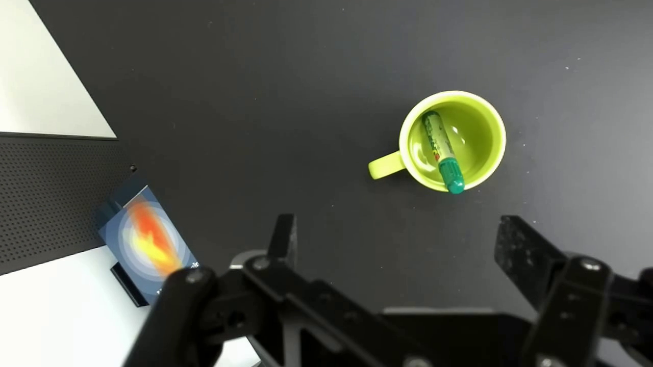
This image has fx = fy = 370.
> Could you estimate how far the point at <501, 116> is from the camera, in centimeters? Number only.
39.6
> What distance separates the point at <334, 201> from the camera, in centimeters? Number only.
44.8
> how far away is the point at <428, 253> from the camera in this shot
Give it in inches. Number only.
16.8
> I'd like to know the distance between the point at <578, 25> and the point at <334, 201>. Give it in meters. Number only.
0.309
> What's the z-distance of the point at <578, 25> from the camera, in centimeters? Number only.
37.2
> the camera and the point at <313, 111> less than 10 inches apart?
No
